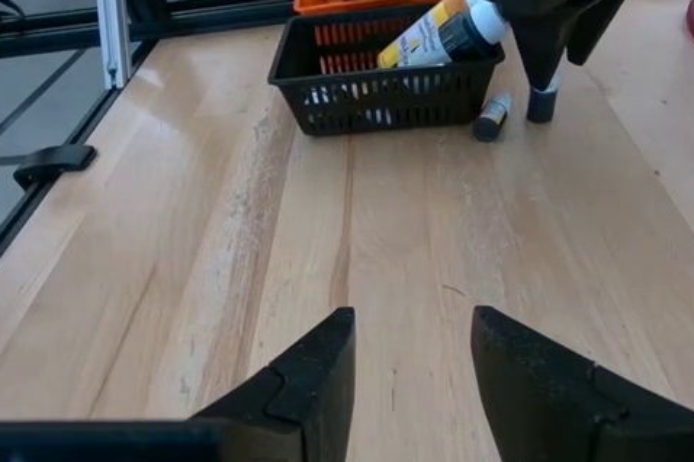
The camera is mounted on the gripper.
Gripper needs to line up with the white cap located at (485,15). Right or left?
Answer:
right
To line up with the black basket located at (346,98), should the gripper sidestep left or right?
Answer:
left
With respect to the picture, does the white cap located at (485,15) head down or up to reach the black basket located at (346,98)?
Answer:
down
